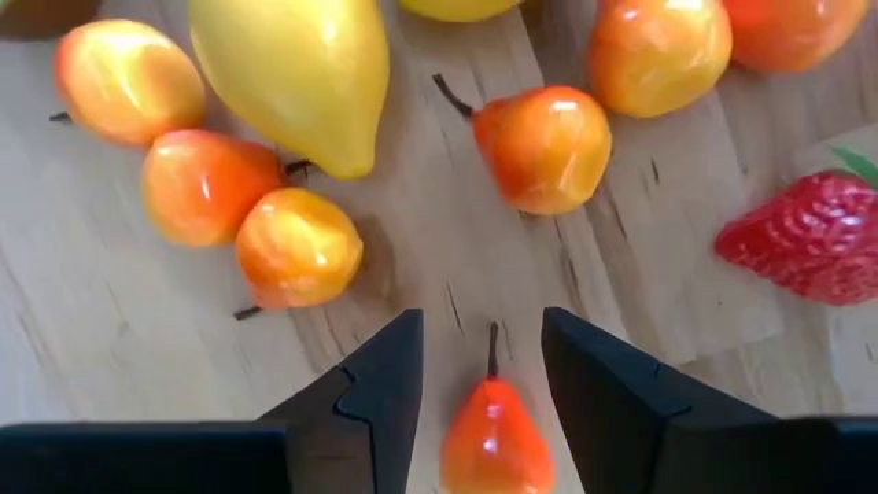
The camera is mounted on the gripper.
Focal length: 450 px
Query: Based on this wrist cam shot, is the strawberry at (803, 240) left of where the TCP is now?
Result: nope
